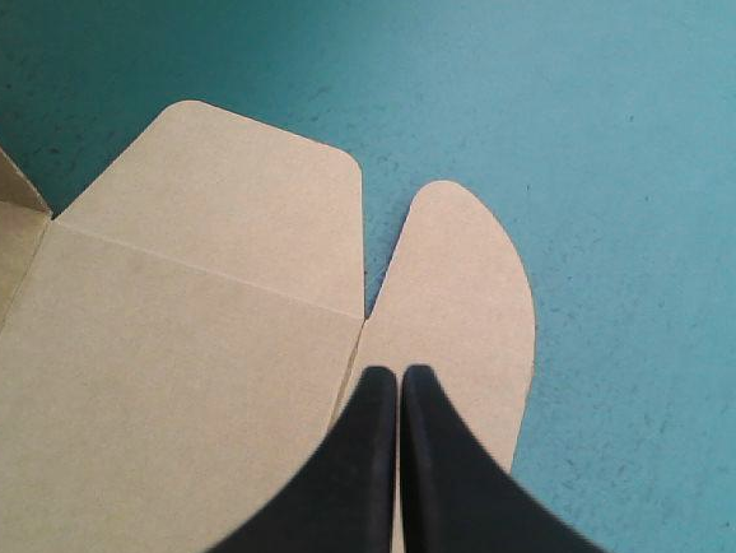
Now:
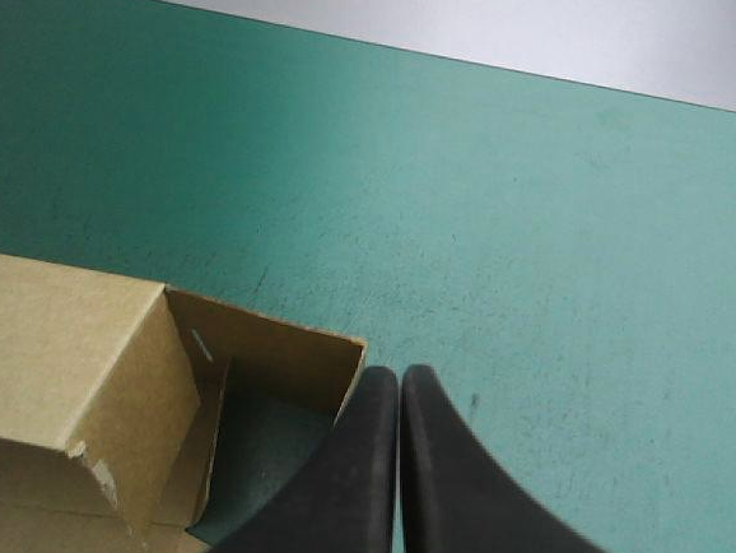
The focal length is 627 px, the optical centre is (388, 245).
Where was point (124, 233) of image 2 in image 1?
[78, 97]
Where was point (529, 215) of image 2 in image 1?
[637, 177]
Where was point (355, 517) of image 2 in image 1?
on the gripper
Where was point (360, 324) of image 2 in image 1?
[377, 290]
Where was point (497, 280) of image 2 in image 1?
[573, 263]
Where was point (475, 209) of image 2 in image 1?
[565, 153]
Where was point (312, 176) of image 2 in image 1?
[350, 61]
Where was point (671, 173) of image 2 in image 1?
out of view
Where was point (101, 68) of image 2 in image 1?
out of view
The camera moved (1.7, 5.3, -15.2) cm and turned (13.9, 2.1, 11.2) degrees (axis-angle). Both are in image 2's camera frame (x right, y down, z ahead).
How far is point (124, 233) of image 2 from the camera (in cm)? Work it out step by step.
Same point in image 1: (78, 97)
Lens distortion: small
Without the rotation = (78, 97) rotated by (-13.9, -2.1, -11.2) degrees = (46, 314)
Disparity in y = 314 - 233 = 81 px
Pixels from centre = 314 - 245 = 69 px
Depth = (focal length * move down - pixels from centre * move ahead) / disparity = (627 * 5.3 - 69 * (-15.2)) / 81 = (3323.1 - (-1048.8)) / 81 = 4371.9 / 81 = 54.0 cm
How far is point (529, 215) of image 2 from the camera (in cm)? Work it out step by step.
Same point in image 1: (637, 177)
Lens distortion: small
Without the rotation = (637, 177) rotated by (-13.9, -2.1, -11.2) degrees = (607, 285)
Disparity in x = 607 - 529 = 78 px
Pixels from centre = 607 - 388 = 219 px
Depth = (focal length * move right - pixels from centre * move ahead) / disparity = (627 * 1.7 - 219 * (-15.2)) / 78 = (1065.9 - (-3328.8)) / 78 = 4394.7 / 78 = 56.3 cm
